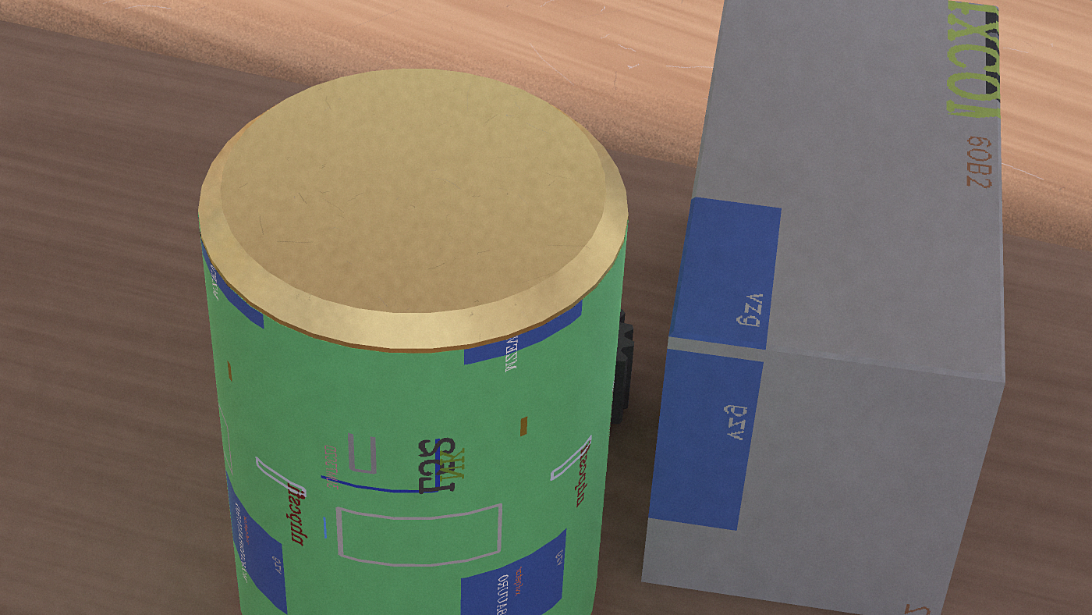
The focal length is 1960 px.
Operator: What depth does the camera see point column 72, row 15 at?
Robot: ~22.6 in
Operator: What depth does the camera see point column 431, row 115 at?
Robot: ~13.8 in
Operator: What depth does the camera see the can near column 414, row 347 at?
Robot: ~12.3 in
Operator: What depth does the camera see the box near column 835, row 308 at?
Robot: ~14.6 in
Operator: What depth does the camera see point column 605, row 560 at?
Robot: ~16.5 in
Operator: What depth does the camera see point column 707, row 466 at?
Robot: ~15.2 in
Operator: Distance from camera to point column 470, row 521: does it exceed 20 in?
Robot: no
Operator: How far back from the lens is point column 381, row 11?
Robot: ~22.9 in
